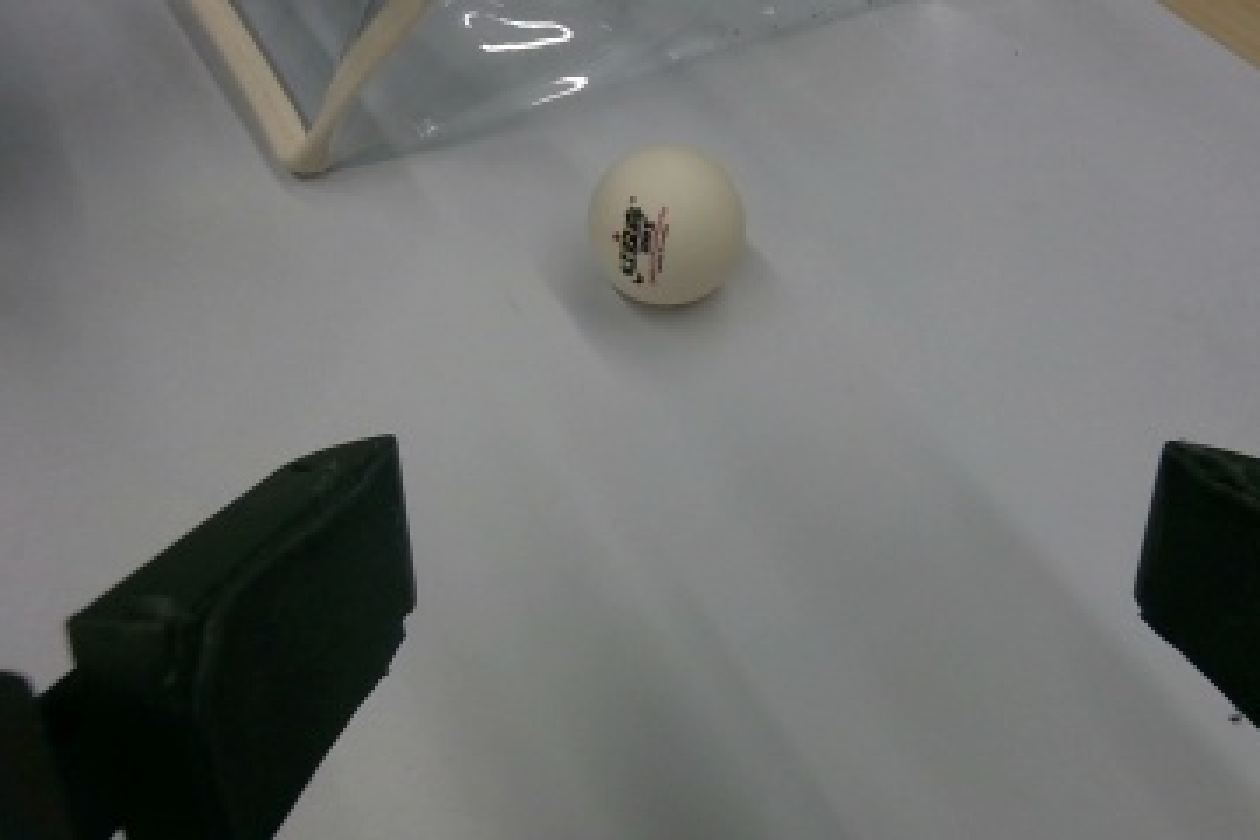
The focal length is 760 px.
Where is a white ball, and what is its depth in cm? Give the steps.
Location: (666, 218)
Edge pixels: (589, 225), (743, 225)
Size in pixels = 743 − 589 = 154 px
True size ≈ 3.7 cm
Depth = focal length × true size / size in pixels = 760 × 3.7 / 154 = 18.3 cm
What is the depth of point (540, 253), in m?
0.211
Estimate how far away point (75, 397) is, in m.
0.175
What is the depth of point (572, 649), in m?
0.156
